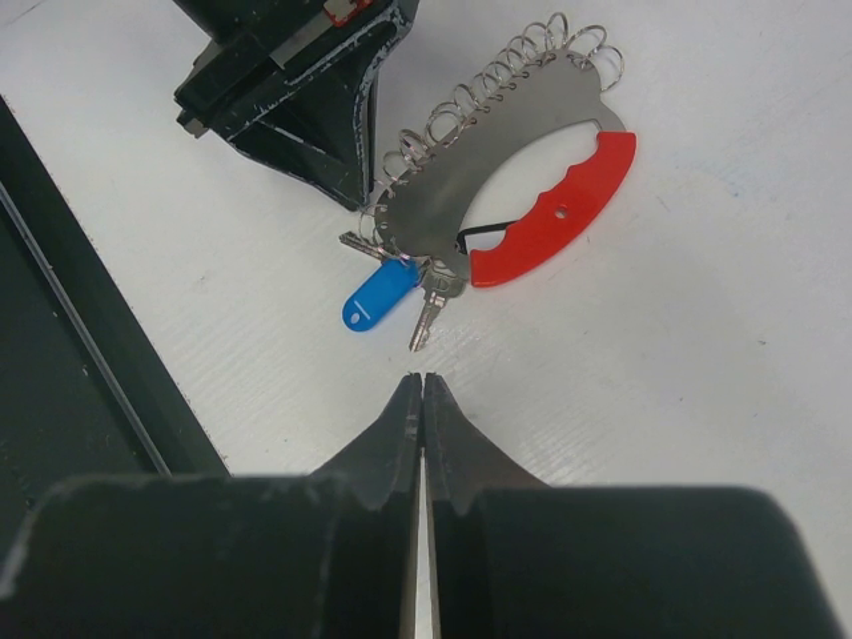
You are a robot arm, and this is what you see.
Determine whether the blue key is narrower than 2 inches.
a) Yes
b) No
a

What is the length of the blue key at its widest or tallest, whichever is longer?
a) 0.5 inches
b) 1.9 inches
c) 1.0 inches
b

